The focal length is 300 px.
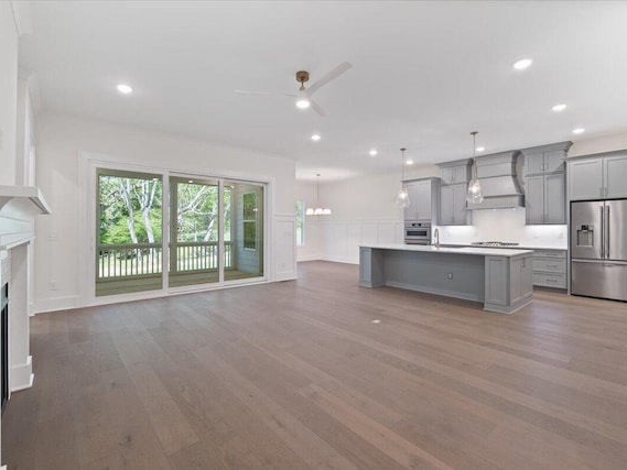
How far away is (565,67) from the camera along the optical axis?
126 inches

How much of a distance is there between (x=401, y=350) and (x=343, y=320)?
1.10 meters

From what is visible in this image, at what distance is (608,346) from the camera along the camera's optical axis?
3141 mm

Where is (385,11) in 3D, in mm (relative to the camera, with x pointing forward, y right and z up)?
(2397, 563, 1761)

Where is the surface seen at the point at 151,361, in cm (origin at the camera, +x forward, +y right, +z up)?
(281, -150, -118)

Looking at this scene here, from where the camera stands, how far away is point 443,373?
254 cm

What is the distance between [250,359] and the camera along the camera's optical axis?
2844mm

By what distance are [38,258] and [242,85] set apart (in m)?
3.83

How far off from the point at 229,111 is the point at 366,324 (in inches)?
139

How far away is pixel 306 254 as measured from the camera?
11.3 meters

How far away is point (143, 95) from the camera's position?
386 centimetres

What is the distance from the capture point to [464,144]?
619 centimetres

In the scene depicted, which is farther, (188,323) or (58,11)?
(188,323)

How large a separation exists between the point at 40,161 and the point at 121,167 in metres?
1.01

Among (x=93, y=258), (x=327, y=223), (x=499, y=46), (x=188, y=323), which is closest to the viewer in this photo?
(x=499, y=46)

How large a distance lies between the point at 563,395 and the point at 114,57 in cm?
490

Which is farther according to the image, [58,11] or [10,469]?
[58,11]

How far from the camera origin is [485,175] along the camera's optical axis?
6931 mm

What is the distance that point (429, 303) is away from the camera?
490 centimetres

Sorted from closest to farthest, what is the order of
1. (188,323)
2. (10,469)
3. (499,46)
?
(10,469) < (499,46) < (188,323)

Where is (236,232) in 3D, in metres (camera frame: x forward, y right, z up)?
(6.80, -1.73, 0.05)

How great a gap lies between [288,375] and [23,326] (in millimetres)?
2116

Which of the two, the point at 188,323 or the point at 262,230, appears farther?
the point at 262,230
